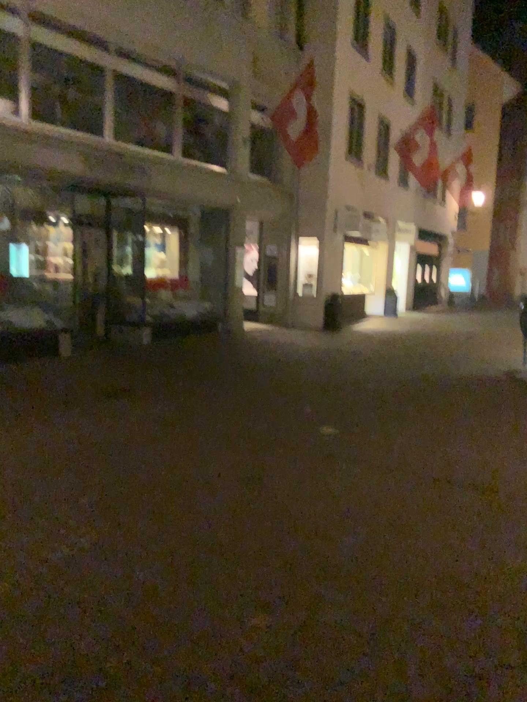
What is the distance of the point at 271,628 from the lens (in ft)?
8.42

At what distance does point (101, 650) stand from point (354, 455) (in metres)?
2.87

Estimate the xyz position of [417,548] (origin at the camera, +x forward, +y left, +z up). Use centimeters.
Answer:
(323, -86, -114)

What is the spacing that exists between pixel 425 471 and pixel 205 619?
2.37 m

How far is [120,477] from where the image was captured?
15.3 ft

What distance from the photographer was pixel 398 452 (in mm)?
4938

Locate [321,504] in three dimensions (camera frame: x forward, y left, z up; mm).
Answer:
(3922, -396, -1087)

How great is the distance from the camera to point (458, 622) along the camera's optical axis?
8.32 feet

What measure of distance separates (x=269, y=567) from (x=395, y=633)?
81 centimetres

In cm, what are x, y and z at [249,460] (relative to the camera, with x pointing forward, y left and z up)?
(492, 11, -99)

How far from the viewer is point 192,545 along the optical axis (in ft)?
11.1

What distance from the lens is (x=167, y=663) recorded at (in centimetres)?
237

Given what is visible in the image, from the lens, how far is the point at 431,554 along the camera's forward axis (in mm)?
3160

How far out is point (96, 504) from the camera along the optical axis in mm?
4109

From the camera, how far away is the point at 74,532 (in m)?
3.67
